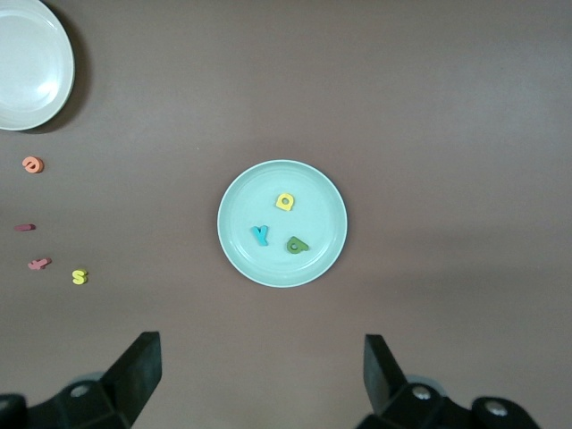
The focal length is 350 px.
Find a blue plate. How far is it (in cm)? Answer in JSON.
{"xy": [274, 259], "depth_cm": 56.1}
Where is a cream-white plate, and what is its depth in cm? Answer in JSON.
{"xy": [37, 54], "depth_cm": 52.0}
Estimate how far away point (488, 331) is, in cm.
57.3
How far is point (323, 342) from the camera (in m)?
0.587
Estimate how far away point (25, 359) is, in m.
0.610
